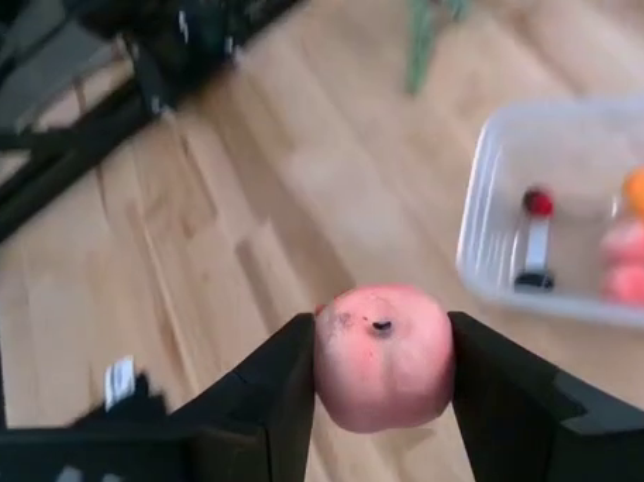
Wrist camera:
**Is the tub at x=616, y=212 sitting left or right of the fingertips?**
right

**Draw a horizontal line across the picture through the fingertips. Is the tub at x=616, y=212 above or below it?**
above

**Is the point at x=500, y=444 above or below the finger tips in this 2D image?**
below

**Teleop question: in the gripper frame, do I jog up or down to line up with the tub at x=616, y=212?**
down

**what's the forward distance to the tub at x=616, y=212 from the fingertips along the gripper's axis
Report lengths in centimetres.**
about 21 cm

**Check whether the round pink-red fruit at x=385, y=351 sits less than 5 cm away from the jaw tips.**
yes

